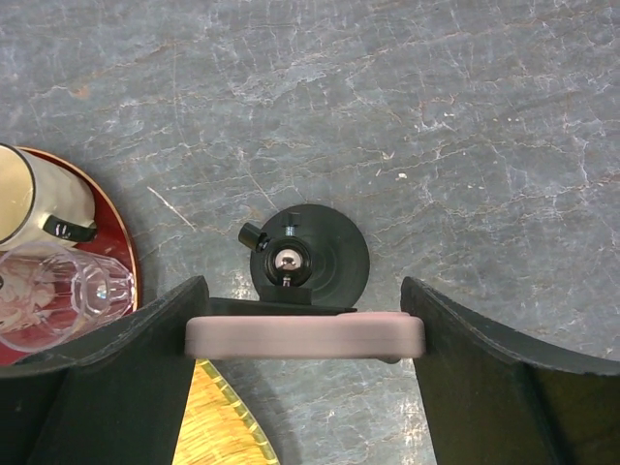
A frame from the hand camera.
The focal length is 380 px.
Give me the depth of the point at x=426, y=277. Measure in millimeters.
The depth is 356 mm.
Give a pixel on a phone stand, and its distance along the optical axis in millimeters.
x=325, y=254, 349 mm
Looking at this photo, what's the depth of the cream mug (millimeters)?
Roughly 302 mm from the viewpoint.
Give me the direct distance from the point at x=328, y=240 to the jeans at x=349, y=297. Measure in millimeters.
I don't see the jeans anywhere in the frame.
